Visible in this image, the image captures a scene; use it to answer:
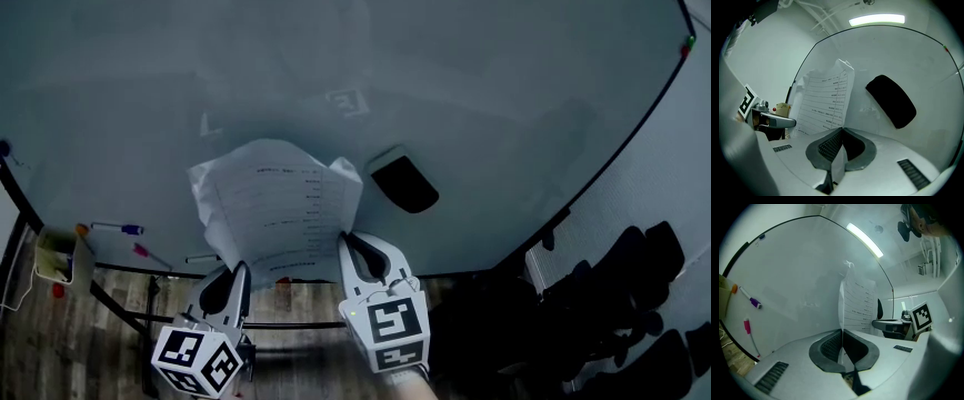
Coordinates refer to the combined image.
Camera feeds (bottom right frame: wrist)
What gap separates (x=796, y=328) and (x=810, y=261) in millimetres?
202

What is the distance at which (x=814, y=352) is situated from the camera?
42mm

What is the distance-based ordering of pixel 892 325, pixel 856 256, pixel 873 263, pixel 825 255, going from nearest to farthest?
pixel 892 325 < pixel 825 255 < pixel 856 256 < pixel 873 263

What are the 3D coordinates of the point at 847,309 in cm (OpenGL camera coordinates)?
(1.6, -2.1, -14.3)

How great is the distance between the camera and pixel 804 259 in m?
0.142

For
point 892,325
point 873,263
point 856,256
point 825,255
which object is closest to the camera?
point 892,325

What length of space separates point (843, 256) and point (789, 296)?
0.261m

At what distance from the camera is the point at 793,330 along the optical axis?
0.380 ft

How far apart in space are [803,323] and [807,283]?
109 millimetres

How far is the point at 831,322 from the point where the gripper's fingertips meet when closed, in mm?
72

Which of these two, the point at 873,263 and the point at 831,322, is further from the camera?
the point at 873,263

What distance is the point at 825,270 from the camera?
0.176 m

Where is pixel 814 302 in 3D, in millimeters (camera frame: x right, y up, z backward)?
(-73, -3, -152)

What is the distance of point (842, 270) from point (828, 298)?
0.423ft

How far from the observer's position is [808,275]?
0.487 feet

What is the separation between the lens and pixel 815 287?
0.510ft

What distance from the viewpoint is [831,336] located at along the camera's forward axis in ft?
0.234

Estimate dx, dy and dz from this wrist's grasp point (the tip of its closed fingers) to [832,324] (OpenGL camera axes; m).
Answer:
(-0.036, -0.019, -0.061)

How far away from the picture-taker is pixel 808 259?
149 millimetres

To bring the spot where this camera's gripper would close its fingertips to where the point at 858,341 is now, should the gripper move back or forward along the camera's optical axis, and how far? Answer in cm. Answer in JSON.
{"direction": "back", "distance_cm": 4.7}

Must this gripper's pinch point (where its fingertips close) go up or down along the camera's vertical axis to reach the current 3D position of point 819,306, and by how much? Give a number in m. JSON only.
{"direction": "up", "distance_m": 0.041}

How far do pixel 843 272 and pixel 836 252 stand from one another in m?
0.107

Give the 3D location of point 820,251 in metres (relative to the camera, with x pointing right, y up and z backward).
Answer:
(-0.080, 0.189, -0.171)

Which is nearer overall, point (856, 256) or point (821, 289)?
point (821, 289)

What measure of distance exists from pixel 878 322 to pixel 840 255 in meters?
0.298

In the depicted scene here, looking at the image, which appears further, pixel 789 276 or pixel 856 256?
pixel 856 256

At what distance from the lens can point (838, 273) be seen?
7.84 inches
